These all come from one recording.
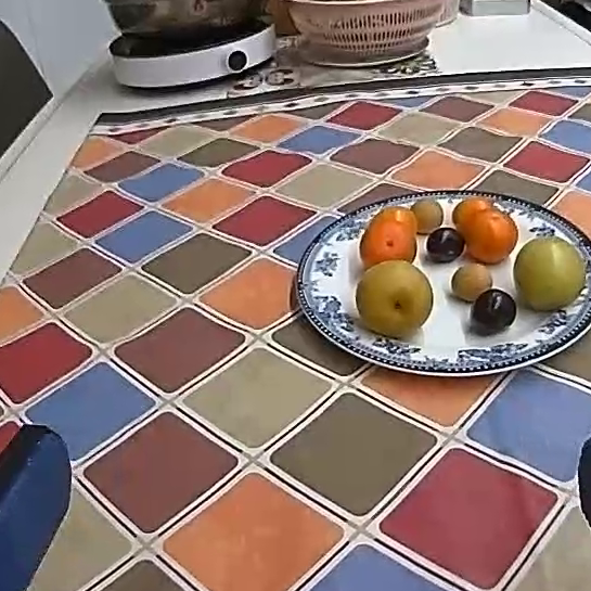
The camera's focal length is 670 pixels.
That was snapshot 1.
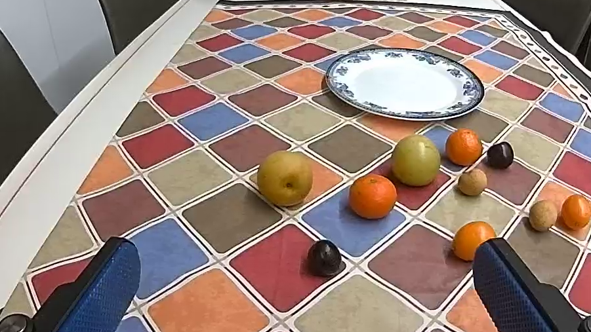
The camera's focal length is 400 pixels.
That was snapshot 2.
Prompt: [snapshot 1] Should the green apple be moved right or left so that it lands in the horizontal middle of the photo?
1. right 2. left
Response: 2. left

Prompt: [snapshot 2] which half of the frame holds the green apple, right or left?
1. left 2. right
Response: 2. right

